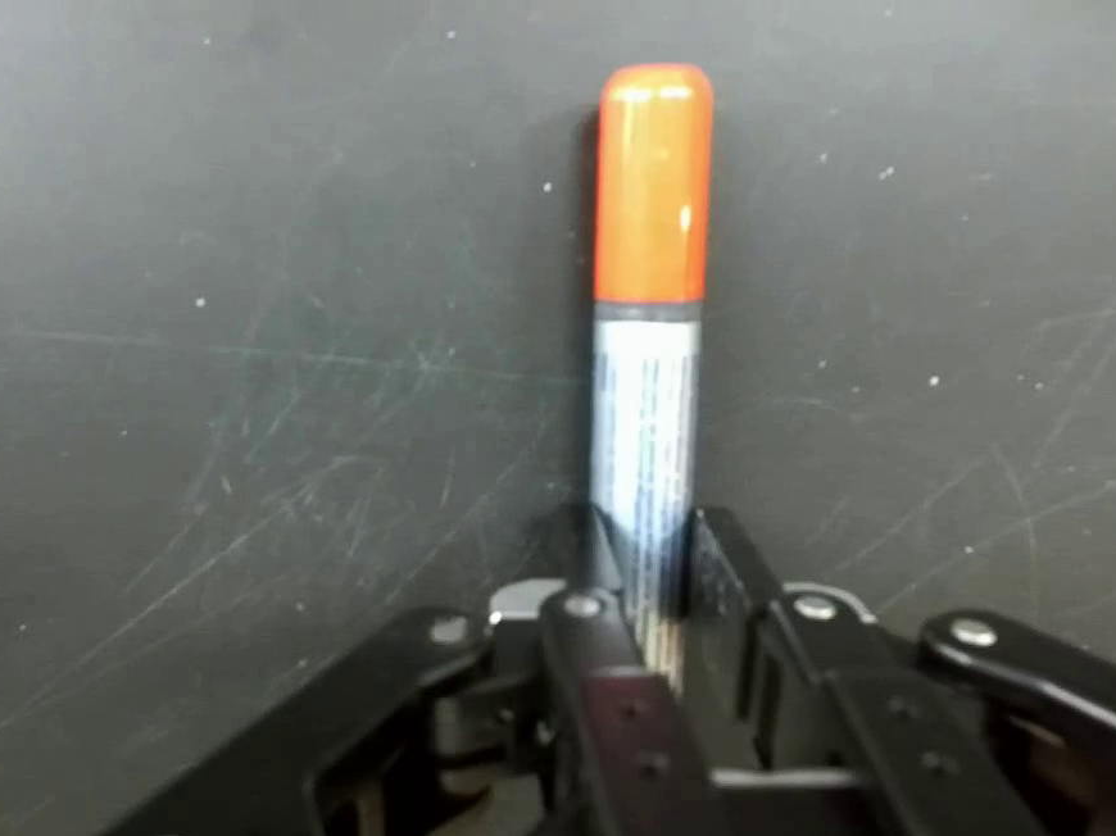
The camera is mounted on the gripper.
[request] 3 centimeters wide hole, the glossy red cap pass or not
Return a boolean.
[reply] True
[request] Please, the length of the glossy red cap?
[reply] 3.7 centimeters.
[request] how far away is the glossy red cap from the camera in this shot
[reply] 15.1 centimeters.
